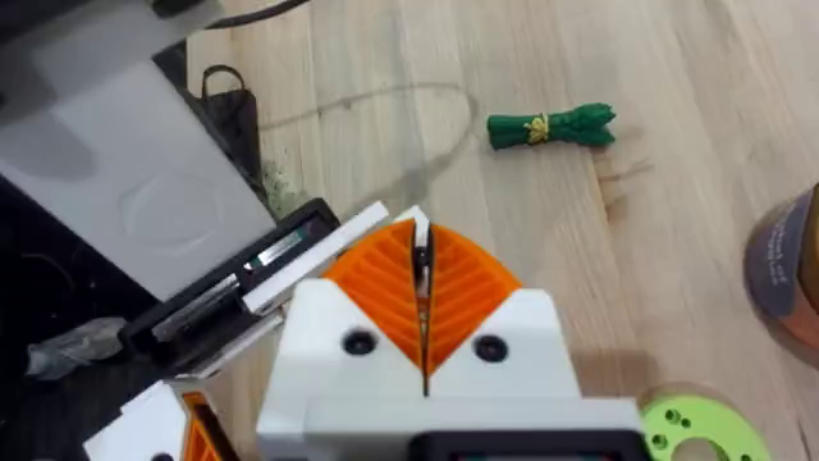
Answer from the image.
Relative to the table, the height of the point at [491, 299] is 0.272 metres.
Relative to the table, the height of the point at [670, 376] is 0.000 metres.
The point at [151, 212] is 0.234 metres above the table.
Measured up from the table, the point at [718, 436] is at 0.019 metres.
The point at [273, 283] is 0.196 metres above the table.
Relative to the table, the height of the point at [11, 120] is 0.277 metres.
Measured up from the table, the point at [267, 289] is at 0.196 metres.
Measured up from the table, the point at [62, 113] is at 0.271 metres.
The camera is 0.381 metres above the table.
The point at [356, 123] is 0.000 metres above the table.
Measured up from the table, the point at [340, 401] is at 0.300 metres.
